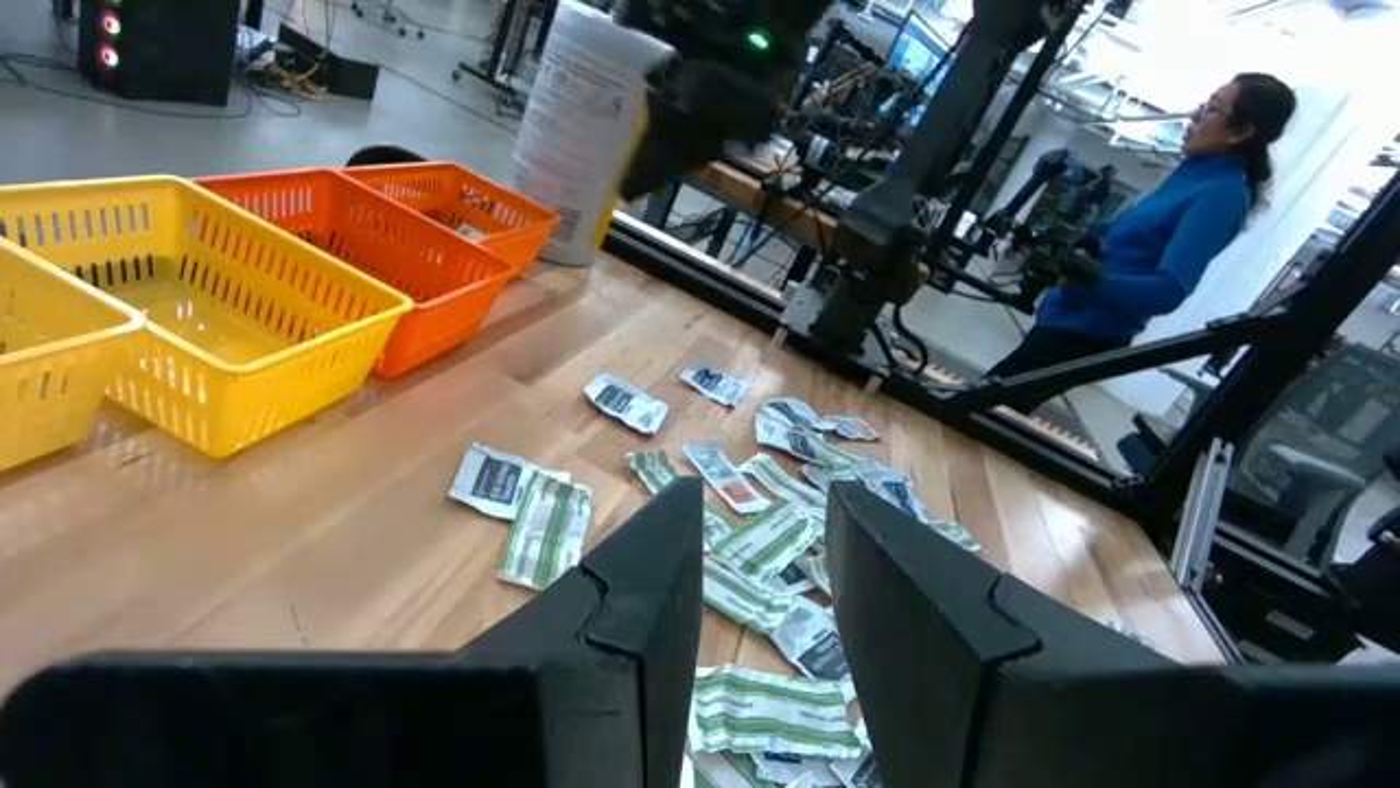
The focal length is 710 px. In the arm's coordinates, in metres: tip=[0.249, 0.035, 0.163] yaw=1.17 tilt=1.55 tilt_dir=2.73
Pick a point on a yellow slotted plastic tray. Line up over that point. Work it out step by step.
Yellow slotted plastic tray: pixel (270, 320)
Where the gripper would land: below the image
Offset right in the image ≈ -0.209 m
Offset up in the image ≈ 0.273 m
Image right, in the arm's axes = (cos(yaw), sin(yaw)) = (cos(1.17), sin(1.17)) = (0.390, 0.921)
Image up, in the arm's axes = (-sin(yaw), cos(yaw)) = (-0.921, 0.390)
Move = offset right × image right + offset up × image up = -0.209 × (0.390, 0.921) + 0.273 × (-0.921, 0.390) = (-0.333, -0.086) m
New position = tip + move = (0.249, 0.035) + (-0.333, -0.086) = (-0.084, -0.051) m
Distance to move = √((-0.333)² + (-0.086)²) = 0.344 m
Lined up to begin with (within 0.02 m)? 0.344 ≥ 0.02, so no
